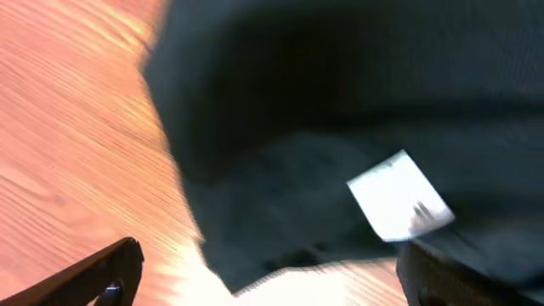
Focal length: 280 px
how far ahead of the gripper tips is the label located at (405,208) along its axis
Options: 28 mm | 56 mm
56 mm
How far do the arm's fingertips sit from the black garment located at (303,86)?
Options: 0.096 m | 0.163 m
0.096 m
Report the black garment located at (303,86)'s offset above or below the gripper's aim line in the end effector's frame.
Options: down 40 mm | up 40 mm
up 40 mm
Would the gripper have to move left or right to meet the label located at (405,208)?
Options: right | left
right
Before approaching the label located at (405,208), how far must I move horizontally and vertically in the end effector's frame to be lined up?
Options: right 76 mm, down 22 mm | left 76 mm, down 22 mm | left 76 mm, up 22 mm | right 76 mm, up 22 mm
right 76 mm, down 22 mm
